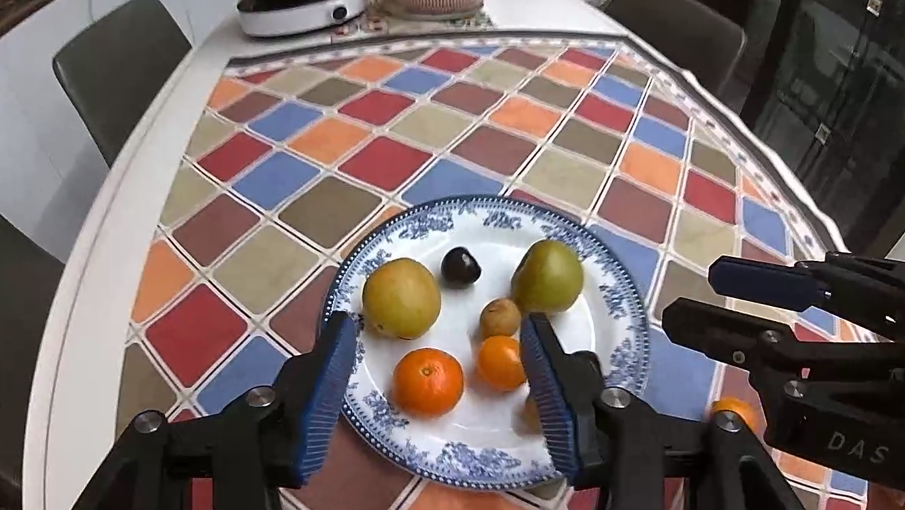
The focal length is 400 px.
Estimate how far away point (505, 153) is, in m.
0.388
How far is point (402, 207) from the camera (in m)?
0.336
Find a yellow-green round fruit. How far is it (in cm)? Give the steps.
Location: (400, 293)
Edge pixels: (401, 258), (401, 339)
Size in the image = 339 − 258 = 81 px
True size ≈ 4.8 cm
Distance = focal length × true size / size in the image = 400 × 4.8 / 81 = 23.7 cm
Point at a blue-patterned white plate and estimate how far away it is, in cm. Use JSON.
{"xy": [480, 446], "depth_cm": 19.8}
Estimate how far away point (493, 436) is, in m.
0.203
